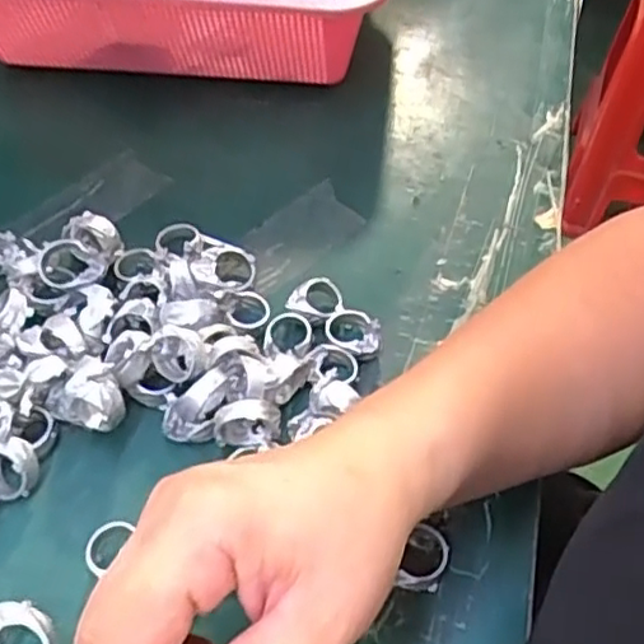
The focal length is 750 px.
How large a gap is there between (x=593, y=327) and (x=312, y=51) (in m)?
0.267

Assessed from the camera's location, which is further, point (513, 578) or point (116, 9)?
point (116, 9)

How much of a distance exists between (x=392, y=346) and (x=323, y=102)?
0.203m

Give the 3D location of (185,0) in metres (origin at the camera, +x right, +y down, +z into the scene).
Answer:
(-0.080, -0.189, 0.437)

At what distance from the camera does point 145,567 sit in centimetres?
19.9

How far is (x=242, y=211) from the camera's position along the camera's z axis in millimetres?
443

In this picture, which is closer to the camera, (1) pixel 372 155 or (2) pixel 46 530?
(2) pixel 46 530

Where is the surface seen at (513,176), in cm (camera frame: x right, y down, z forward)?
(12.1, -9.2, 45.9)

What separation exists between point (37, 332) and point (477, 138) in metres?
0.286

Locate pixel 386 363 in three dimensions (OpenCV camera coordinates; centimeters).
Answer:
(3.3, 2.1, 37.9)

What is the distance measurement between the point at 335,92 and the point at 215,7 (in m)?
0.101

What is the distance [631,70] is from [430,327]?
103.9cm

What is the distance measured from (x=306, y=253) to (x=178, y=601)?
9.67 inches

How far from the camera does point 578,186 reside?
1.379 metres

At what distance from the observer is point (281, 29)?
0.447 m

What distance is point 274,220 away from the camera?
439 millimetres

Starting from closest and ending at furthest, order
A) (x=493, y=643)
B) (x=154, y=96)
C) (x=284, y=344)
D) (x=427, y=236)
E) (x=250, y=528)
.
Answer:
(x=250, y=528) < (x=493, y=643) < (x=284, y=344) < (x=427, y=236) < (x=154, y=96)

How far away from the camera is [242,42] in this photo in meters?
0.467

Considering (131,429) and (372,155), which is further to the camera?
(372,155)

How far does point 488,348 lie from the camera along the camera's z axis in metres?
0.294

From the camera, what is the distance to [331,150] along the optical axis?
18.26 inches

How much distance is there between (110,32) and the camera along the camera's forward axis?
477 mm

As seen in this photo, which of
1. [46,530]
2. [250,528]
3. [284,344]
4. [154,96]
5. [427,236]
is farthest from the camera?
[154,96]
